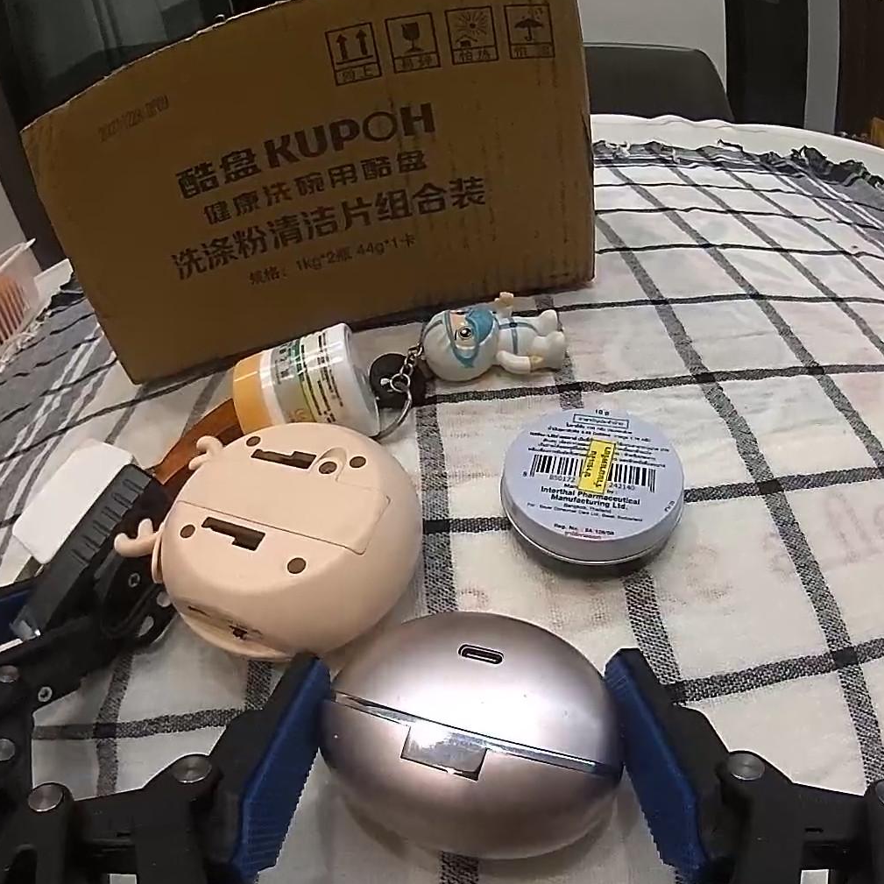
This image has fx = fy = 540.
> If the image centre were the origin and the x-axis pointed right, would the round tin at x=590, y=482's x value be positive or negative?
positive
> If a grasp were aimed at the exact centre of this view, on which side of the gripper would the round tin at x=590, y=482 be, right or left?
right
